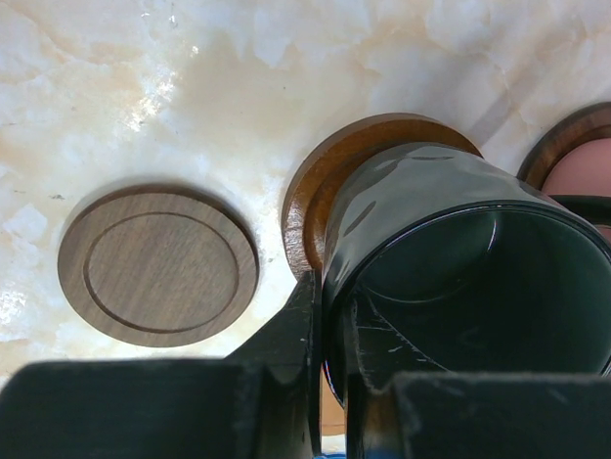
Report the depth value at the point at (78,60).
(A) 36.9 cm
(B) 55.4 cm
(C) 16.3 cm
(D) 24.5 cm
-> (C) 16.3 cm
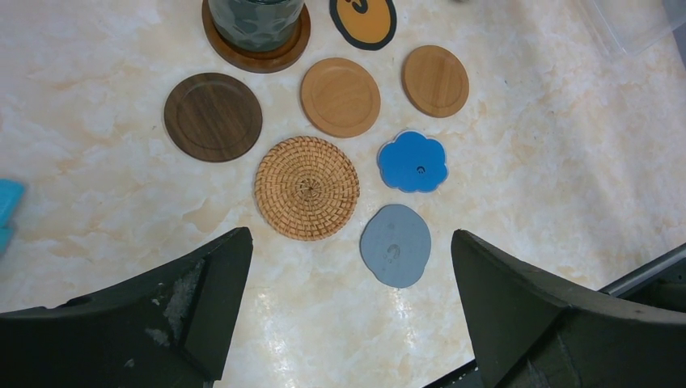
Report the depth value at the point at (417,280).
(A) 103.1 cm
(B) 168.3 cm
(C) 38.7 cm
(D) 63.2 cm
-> (C) 38.7 cm
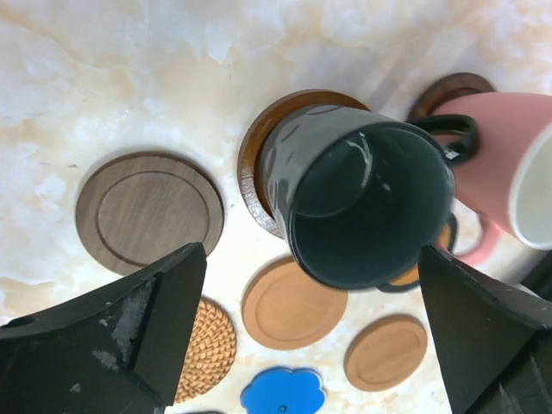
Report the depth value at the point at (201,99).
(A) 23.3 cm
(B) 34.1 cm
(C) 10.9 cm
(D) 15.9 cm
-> (A) 23.3 cm
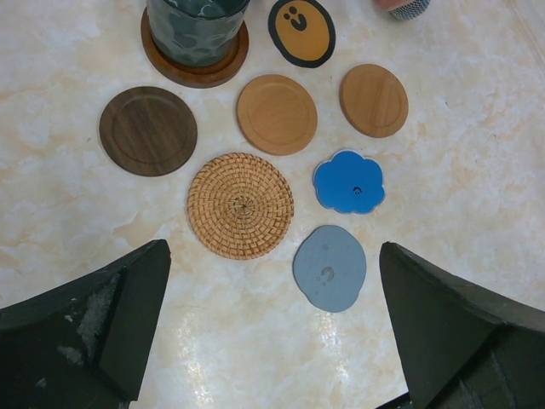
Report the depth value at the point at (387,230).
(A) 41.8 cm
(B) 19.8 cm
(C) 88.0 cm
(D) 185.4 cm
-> (A) 41.8 cm
